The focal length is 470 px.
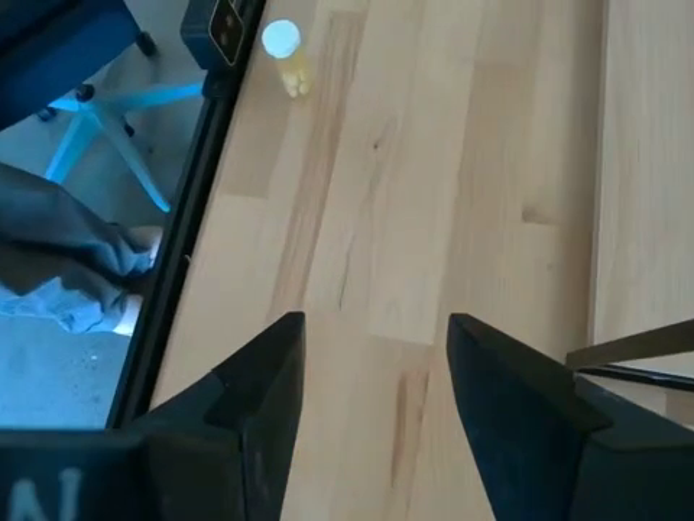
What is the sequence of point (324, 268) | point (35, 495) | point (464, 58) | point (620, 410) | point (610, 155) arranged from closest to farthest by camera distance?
point (35, 495) < point (620, 410) < point (610, 155) < point (324, 268) < point (464, 58)

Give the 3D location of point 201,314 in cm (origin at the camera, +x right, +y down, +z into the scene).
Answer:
(-11.0, 4.1, 34.8)

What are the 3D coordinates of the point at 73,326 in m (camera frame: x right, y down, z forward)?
(-0.635, 0.152, 1.052)

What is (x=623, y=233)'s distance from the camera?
0.897 feet

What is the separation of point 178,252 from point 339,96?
0.595ft

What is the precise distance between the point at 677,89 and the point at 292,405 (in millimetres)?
327

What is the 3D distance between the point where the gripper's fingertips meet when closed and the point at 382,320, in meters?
0.218

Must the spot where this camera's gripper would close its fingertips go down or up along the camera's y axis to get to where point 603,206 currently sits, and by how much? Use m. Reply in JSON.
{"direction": "up", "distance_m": 0.050}

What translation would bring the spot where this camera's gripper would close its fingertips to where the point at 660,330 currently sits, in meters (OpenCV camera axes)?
(0.112, 0.009, 0.069)

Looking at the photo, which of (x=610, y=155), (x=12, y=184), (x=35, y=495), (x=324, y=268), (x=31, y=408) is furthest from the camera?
(x=31, y=408)

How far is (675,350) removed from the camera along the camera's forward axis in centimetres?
16.5

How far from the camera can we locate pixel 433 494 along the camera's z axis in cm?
29.1

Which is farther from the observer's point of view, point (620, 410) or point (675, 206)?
point (675, 206)

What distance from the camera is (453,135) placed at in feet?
1.164

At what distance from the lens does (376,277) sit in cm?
33.4

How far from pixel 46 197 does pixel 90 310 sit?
27.6 centimetres

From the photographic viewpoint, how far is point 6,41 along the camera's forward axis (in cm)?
75.1

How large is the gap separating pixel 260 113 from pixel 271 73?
40 millimetres

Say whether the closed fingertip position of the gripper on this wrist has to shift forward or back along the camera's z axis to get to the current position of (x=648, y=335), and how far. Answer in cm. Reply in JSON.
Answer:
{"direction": "forward", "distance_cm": 7.8}

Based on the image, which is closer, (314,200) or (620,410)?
(620,410)

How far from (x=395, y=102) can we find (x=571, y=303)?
0.199 meters

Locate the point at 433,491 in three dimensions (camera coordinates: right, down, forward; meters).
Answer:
(0.054, 0.145, 0.292)

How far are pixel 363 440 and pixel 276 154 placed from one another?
8.90 inches

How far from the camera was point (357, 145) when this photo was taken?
365 mm

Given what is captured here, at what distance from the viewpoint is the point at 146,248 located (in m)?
1.145

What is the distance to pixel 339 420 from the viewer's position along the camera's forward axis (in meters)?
0.312

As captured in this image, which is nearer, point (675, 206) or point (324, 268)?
point (675, 206)
